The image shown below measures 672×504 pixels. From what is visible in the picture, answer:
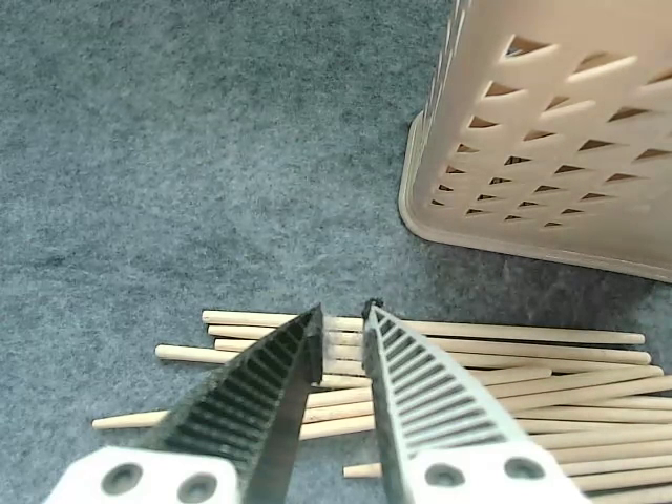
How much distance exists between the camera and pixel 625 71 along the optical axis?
104 mm

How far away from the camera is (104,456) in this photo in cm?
7.7

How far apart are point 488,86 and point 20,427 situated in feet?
0.727

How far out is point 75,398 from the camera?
20.3 centimetres

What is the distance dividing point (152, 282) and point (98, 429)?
6.5 centimetres

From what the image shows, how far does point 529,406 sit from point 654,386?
5.4 centimetres

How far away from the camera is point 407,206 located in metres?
0.222

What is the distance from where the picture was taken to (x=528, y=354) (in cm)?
20.1

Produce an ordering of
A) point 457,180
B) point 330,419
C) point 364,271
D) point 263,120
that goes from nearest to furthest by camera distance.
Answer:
point 457,180
point 330,419
point 364,271
point 263,120

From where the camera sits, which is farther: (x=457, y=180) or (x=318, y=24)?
(x=318, y=24)

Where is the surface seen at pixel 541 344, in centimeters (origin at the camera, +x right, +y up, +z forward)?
(8.8, -4.0, 20.4)

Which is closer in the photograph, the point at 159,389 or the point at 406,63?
the point at 159,389

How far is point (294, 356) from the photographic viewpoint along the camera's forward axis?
0.382 ft

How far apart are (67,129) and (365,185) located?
155 mm

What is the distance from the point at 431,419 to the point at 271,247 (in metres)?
0.149

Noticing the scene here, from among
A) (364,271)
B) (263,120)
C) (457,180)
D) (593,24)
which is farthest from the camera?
(263,120)

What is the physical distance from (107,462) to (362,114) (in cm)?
20.6

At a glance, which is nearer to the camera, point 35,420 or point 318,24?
point 35,420

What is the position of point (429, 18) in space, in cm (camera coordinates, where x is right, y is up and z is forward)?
(5.3, 12.9, 26.5)

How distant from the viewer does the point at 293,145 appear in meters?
0.241

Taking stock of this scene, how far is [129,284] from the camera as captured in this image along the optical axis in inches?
8.60

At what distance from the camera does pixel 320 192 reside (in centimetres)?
23.3

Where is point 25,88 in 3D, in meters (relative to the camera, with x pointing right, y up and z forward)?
(-0.165, 0.086, 0.252)
